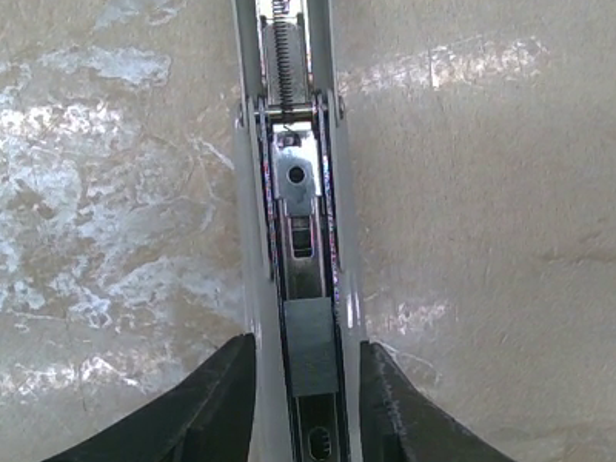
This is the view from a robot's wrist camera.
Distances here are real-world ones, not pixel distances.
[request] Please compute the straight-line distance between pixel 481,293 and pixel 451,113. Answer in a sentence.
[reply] The distance from pixel 481,293 to pixel 451,113 is 2.2 inches.
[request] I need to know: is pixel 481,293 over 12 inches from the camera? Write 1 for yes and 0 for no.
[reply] 0
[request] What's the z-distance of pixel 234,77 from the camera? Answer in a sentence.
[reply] Measured from the camera, pixel 234,77 is 6.8 inches away.
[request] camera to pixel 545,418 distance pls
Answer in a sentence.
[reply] Pixel 545,418 lies at roughly 7.4 inches from the camera.
